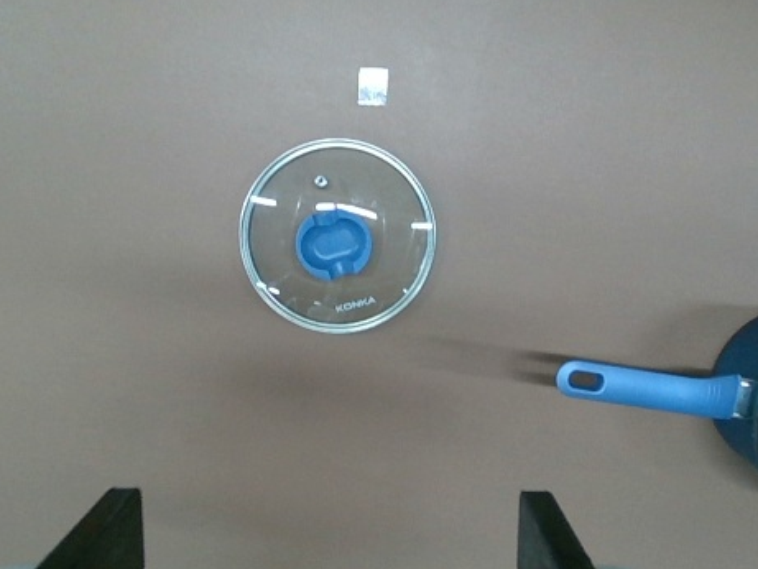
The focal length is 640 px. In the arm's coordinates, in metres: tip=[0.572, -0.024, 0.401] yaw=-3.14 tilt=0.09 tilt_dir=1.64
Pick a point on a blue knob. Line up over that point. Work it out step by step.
Blue knob: pixel (332, 239)
Spot straight below the gripper: (357, 258)
Offset right in the image ≈ -0.020 m
Offset up in the image ≈ 0.016 m
Image right, in the arm's axes = (cos(yaw), sin(yaw)) = (cos(-3.14), sin(-3.14)) = (-1.000, -0.002)
Image up, in the arm's axes = (-sin(yaw), cos(yaw)) = (0.002, -1.000)
Move = offset right × image right + offset up × image up = -0.020 × (-1.000, -0.002) + 0.016 × (0.002, -1.000) = (0.020, -0.016) m
New position = tip + move = (0.572, -0.024) + (0.020, -0.016) = (0.592, -0.040) m
Distance to move = √(0.020² + (-0.016)²) = 0.026 m
Lined up before moving (within 0.02 m)? 0.026 ≥ 0.02, so no
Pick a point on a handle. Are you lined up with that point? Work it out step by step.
Handle: pixel (721, 395)
Spot straight below the gripper: (357, 258)
Offset right in the image ≈ 0.287 m
Offset up in the image ≈ -0.108 m
Image right, in the arm's axes = (cos(yaw), sin(yaw)) = (cos(-3.14), sin(-3.14)) = (-1.000, -0.002)
Image up, in the arm's axes = (-sin(yaw), cos(yaw)) = (0.002, -1.000)
Move = offset right × image right + offset up × image up = 0.287 × (-1.000, -0.002) + (-0.108) × (0.002, -1.000) = (-0.287, 0.107) m
New position = tip + move = (0.572, -0.024) + (-0.287, 0.107) = (0.285, 0.083) m
Distance to move = √((-0.287)² + 0.107²) = 0.306 m
Lined up (within 0.02 m)? 0.306 ≥ 0.02, so no
